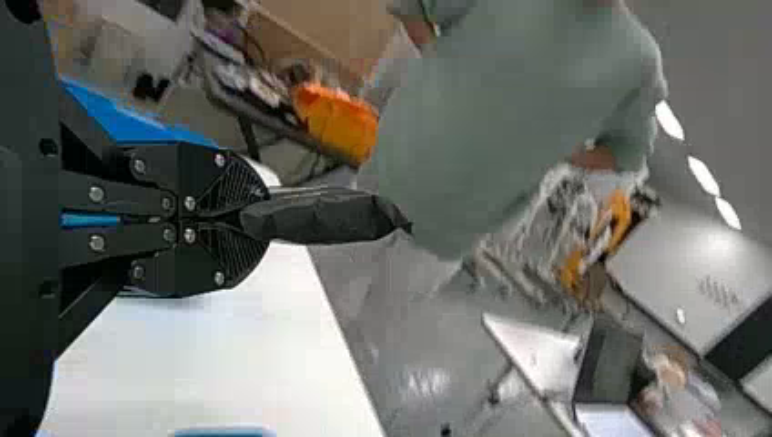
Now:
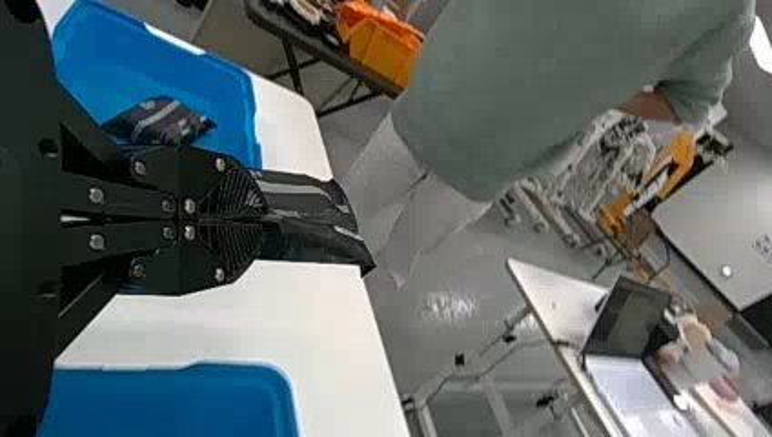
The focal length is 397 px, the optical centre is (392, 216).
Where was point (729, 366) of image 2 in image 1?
[709, 404]
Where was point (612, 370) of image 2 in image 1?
[602, 419]
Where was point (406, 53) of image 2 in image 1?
[363, 127]
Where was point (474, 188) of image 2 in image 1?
[443, 245]
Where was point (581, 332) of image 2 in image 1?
[566, 383]
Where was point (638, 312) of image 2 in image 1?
[616, 357]
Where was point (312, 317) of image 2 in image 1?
[297, 384]
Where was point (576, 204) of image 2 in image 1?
[534, 264]
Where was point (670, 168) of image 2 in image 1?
[612, 224]
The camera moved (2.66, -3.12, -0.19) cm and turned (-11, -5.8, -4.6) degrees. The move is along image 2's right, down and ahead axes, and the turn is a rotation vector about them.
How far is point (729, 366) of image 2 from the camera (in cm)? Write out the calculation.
Match in image 1: (709, 404)
Lens distortion: small
With the camera's turn undone = (709, 404) rotated by (11, 5.8, 4.6) degrees = (738, 355)
Parallax in y = 355 − 366 = -11 px
Pixels from centre = 355 − 216 = 139 px
Depth = (focal length × move down − pixels from centre × move ahead) / parallax = (397 × (-3.12) − 139 × (-0.19)) / (-11) = (-1238.64 − (-26.41)) / (-11) = -1212.23 / (-11) = 110.2 cm
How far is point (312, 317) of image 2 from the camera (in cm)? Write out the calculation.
Match in image 1: (297, 384)
Lens distortion: small
With the camera's turn undone = (297, 384) rotated by (11, 5.8, 4.6) degrees = (334, 292)
Parallax in y = 292 − 317 = -25 px
Pixels from centre = 292 − 216 = 76 px
Depth = (focal length × move down − pixels from centre × move ahead) / parallax = (397 × (-3.12) − 76 × (-0.19)) / (-25) = (-1238.64 − (-14.44)) / (-25) = -1224.2 / (-25) = 49.0 cm
